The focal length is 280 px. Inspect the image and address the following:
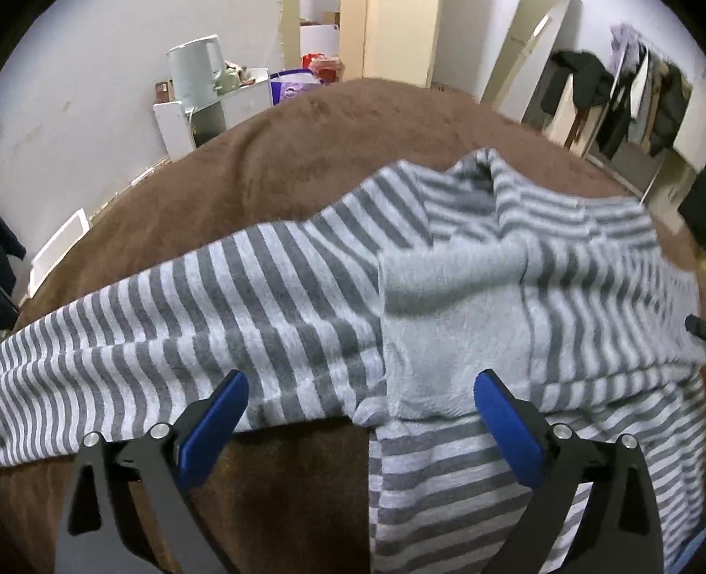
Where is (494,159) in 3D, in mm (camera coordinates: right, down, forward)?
(119, -109, 200)

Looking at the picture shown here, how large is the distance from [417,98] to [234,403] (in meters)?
0.489

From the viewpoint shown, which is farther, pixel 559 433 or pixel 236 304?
pixel 236 304

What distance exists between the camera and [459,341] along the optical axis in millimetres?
136

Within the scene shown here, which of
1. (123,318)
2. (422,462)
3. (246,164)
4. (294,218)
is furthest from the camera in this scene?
(246,164)

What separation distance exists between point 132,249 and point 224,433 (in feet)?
0.601

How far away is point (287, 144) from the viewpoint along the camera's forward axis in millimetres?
264

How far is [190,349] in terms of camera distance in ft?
0.423

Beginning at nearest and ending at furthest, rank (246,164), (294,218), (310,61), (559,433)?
(559,433) → (294,218) → (246,164) → (310,61)

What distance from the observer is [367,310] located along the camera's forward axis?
0.157 m

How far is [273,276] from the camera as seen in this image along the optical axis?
15.9 centimetres

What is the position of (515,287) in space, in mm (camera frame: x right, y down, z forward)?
(90, 0, 138)

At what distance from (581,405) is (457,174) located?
212mm

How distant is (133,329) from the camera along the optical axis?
13.3 centimetres

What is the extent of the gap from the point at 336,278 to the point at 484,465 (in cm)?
13.4

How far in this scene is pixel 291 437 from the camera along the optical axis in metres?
0.121

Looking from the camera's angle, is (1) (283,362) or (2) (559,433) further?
(1) (283,362)

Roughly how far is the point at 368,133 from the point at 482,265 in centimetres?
22.7

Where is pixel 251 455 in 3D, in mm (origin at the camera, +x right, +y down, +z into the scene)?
(-50, 82, 113)

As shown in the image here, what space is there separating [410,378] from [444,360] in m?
0.021

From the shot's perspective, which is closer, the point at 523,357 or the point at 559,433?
the point at 559,433

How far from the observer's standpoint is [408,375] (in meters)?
0.128

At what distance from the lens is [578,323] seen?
0.420ft
